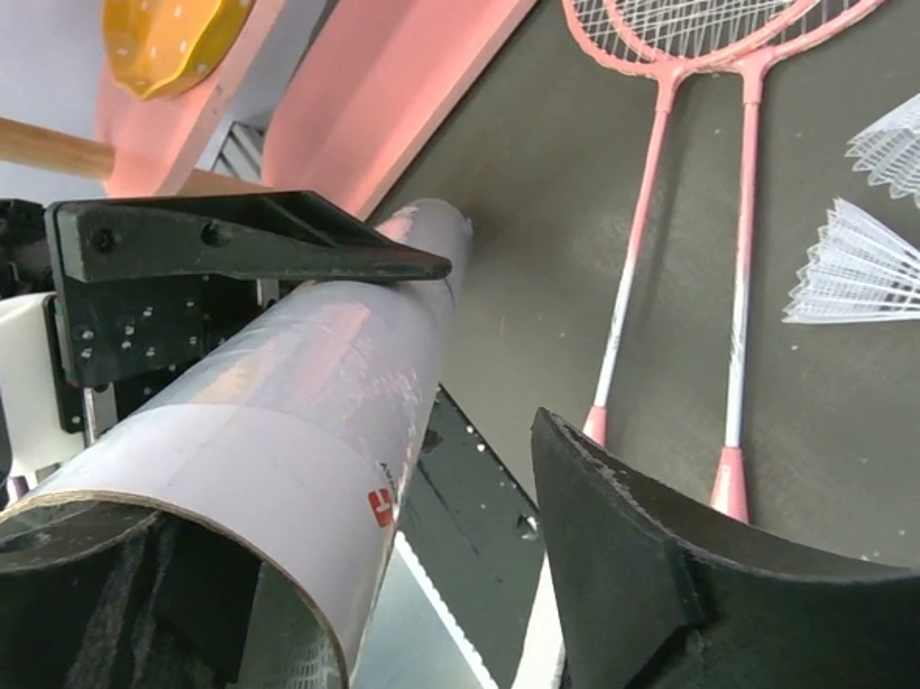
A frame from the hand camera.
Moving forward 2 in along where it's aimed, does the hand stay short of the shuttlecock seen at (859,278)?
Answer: Yes
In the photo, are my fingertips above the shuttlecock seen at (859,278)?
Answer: No
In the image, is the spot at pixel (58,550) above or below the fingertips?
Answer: Below
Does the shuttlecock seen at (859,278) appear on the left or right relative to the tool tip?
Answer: Right
